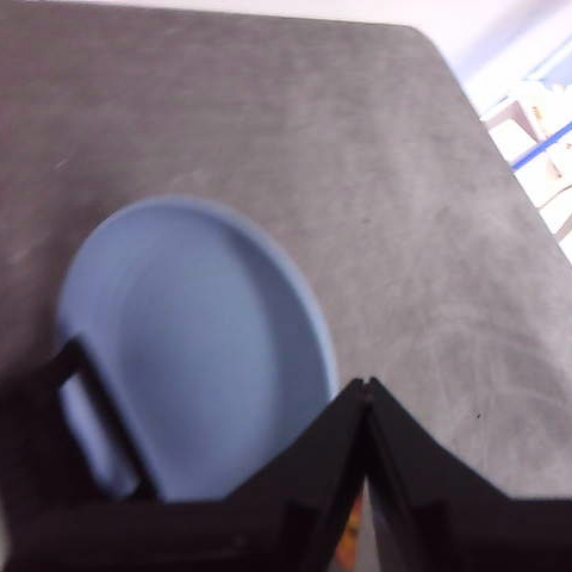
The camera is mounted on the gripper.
[request] The blue plate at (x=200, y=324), relative to the gripper: left side or right side?
[reply] Left.
[request] What's the approach distance from the fingertips to the blue plate (centimetres)?
[reply] Approx. 20.4 cm.
